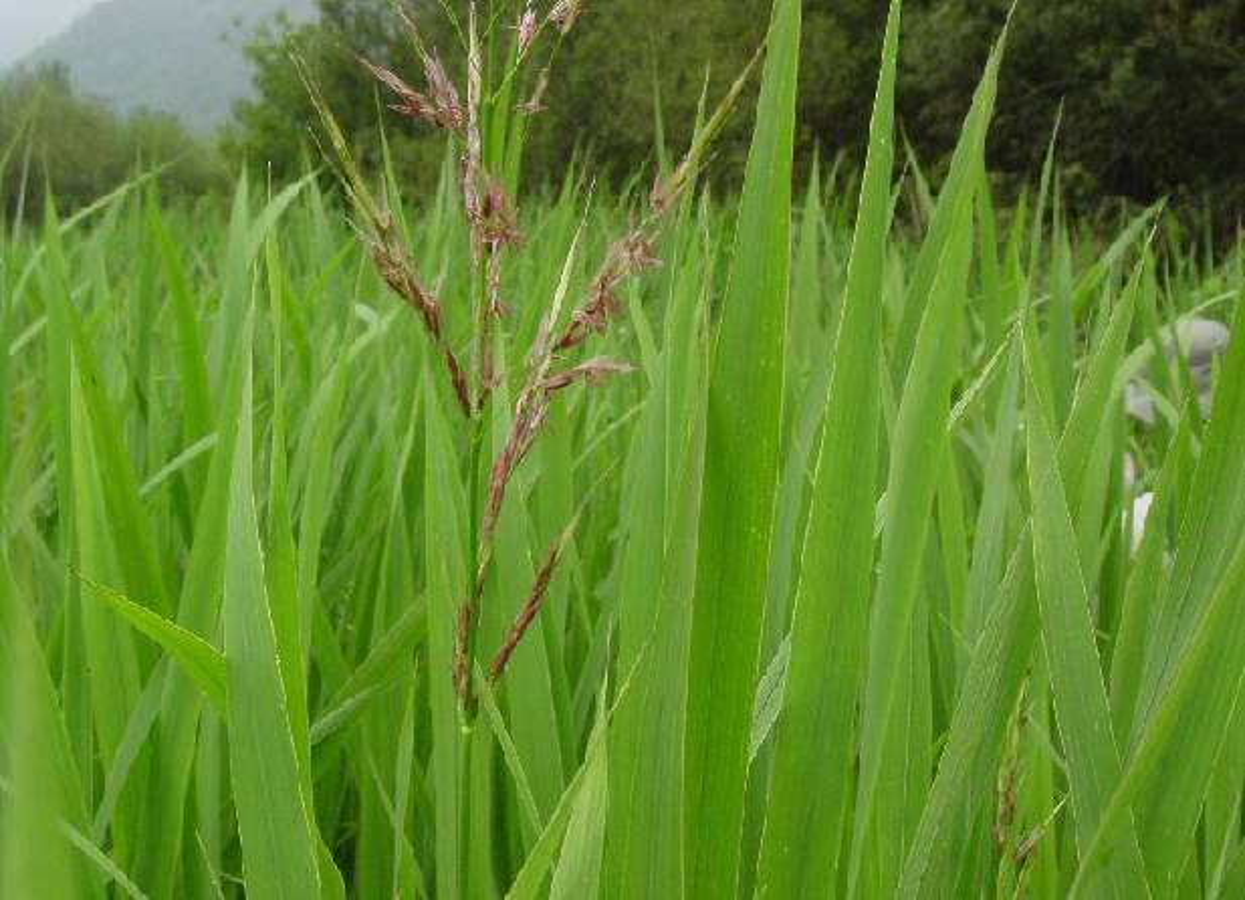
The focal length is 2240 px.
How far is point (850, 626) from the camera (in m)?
0.632
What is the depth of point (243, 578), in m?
0.630
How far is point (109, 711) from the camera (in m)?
0.726
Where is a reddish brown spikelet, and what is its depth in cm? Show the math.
Position in the image: (416, 301)
Edges: (374, 222), (471, 410)
Size in pixels = sqrt((471 - 374)^2 + (410 - 222)^2) = 212 px
Physical size ≈ 6.0 cm
Distance from the camera = focal length * physical size / size in pixels = 2240 * 6.0 / 212 = 63.4 cm
